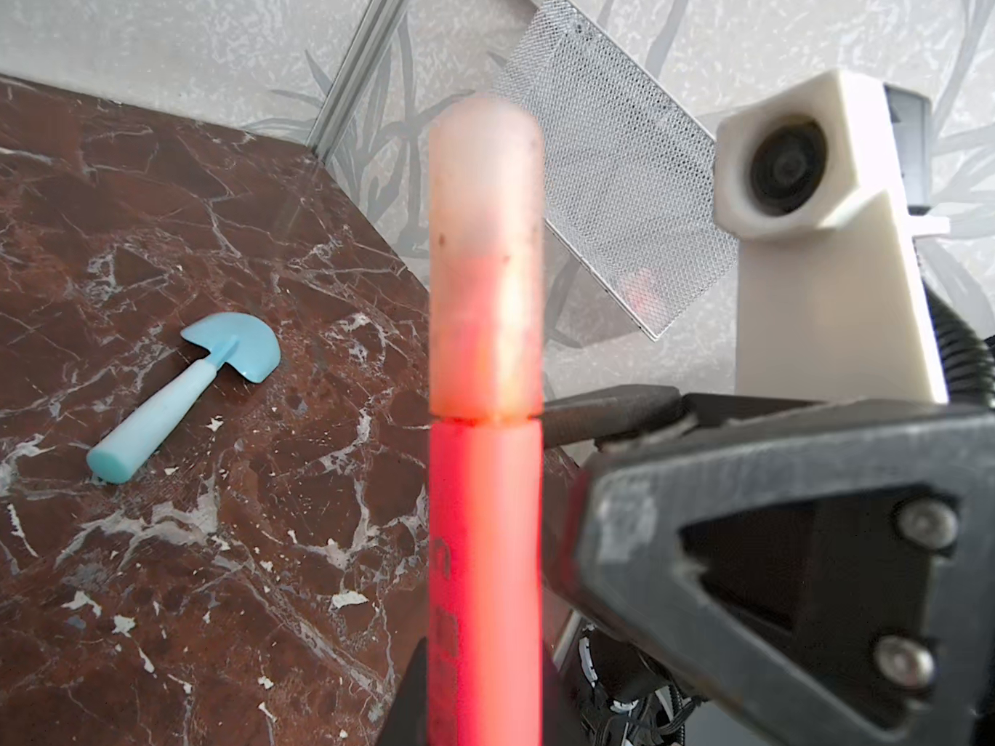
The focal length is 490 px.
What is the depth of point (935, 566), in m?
0.08
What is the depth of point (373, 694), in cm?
32.0
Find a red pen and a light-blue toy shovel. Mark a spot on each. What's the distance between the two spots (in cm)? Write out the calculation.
Red pen: at (484, 139), depth: about 5.8 cm
Light-blue toy shovel: at (242, 342), depth: about 41.1 cm
Gap in the image plane: about 20.3 cm
Depth gap = 41.1 - 5.8 = 35.3 cm
Straight-line distance = sqrt(gap in the image plane^2 + depth gap^2) = sqrt(20.3^2 + 35.3^2) = 40.7 cm
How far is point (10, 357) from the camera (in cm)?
30.8
